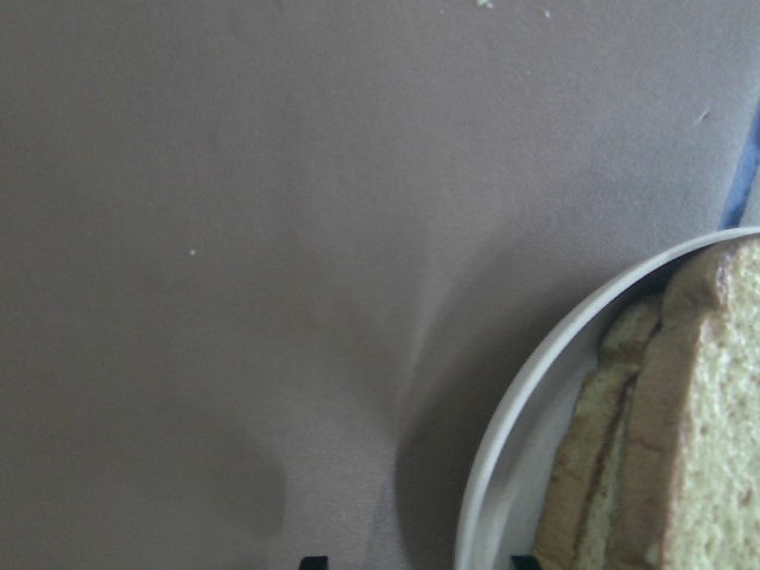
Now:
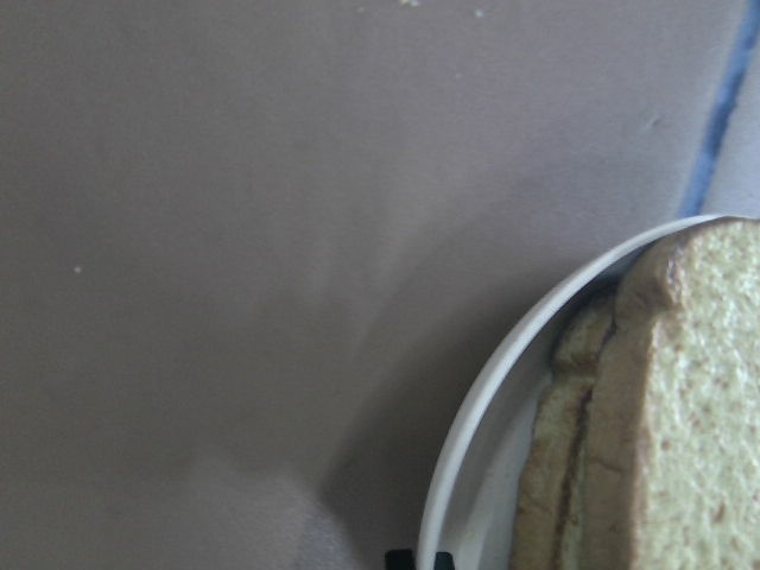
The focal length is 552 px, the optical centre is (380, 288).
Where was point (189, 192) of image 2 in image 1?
[316, 182]
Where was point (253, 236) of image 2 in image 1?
[374, 225]
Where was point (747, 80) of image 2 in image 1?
out of view
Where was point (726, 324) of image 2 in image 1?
out of view
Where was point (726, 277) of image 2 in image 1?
out of view
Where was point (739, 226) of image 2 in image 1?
out of view
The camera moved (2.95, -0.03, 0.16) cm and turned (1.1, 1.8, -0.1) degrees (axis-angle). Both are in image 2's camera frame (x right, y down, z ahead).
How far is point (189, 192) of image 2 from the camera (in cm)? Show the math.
Match in image 1: (316, 182)
Lens distortion: small
With the camera's turn undone = (316, 182) rotated by (-1.1, -1.8, 0.1) degrees = (299, 192)
Disparity in x = 299 - 189 = 110 px
Pixels from centre = 299 - 380 = -81 px
Depth = (focal length × move right - pixels from centre × move ahead) / disparity = (552 × 2.95 - (-81) × 0.16) / 110 = (1628.4 - (-12.96)) / 110 = 1641.36 / 110 = 14.9 cm
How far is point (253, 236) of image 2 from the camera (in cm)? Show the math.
Match in image 1: (374, 225)
Lens distortion: small
With the camera's turn undone = (374, 225) rotated by (-1.1, -1.8, 0.1) degrees = (357, 236)
Disparity in x = 357 - 253 = 104 px
Pixels from centre = 357 - 380 = -23 px
Depth = (focal length × move right - pixels from centre × move ahead) / disparity = (552 × 2.95 - (-23) × 0.16) / 104 = (1628.4 - (-3.68)) / 104 = 1632.08 / 104 = 15.7 cm
